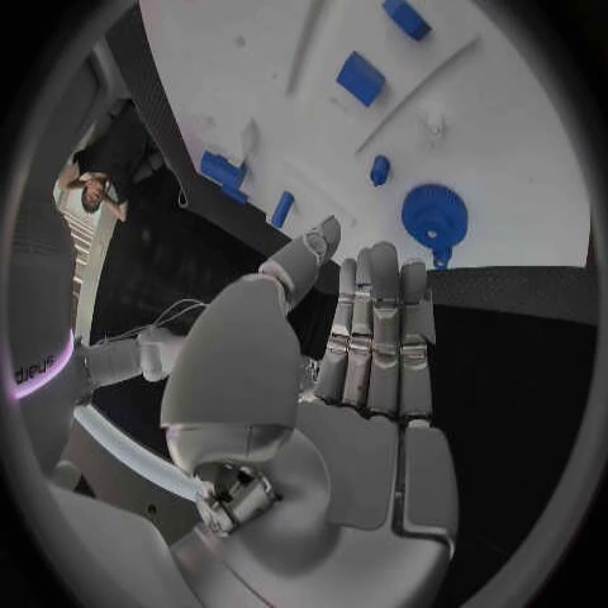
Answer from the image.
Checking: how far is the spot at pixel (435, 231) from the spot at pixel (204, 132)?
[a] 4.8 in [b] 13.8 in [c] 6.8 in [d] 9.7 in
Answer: [d]
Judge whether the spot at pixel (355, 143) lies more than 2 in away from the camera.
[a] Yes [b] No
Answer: [a]
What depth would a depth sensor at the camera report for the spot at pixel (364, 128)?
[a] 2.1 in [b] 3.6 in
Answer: [b]
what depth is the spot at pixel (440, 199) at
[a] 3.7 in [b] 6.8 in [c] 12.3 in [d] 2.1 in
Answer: [a]
